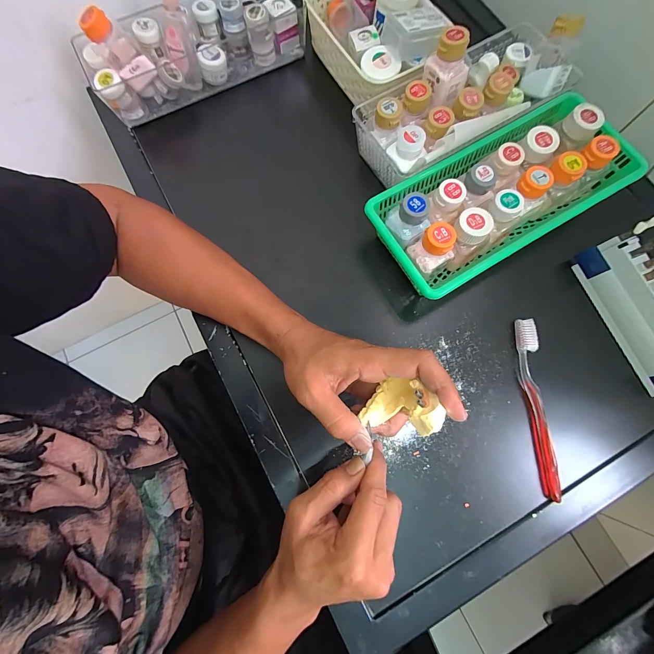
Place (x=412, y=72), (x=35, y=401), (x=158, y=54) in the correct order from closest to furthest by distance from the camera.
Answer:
(x=35, y=401) → (x=412, y=72) → (x=158, y=54)

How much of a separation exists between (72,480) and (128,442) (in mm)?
86

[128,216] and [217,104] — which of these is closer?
[128,216]

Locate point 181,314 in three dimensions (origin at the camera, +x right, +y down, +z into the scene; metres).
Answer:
(-0.557, -0.049, 1.147)

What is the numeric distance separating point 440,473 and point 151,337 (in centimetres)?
113.4

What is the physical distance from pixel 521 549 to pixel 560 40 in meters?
0.56

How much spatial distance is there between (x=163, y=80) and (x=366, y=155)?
0.29m

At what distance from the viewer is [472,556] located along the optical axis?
303mm

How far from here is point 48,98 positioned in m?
0.47

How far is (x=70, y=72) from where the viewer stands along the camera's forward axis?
0.44 meters

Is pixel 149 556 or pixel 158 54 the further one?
pixel 158 54

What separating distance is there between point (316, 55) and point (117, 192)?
38.0cm

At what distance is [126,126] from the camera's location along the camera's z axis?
43.6cm

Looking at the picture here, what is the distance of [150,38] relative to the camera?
0.40 metres

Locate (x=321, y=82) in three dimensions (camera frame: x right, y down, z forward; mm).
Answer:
(-9, -389, 476)

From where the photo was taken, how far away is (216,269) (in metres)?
0.31

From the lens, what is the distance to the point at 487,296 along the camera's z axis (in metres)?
0.37

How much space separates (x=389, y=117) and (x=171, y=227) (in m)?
0.27

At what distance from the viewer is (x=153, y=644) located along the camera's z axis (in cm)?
27.6

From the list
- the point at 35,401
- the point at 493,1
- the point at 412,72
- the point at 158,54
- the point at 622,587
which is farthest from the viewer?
the point at 493,1

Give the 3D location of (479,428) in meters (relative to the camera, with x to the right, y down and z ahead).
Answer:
(0.169, 0.113, 0.331)

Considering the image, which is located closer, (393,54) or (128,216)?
(128,216)

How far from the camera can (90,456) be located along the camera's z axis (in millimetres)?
261
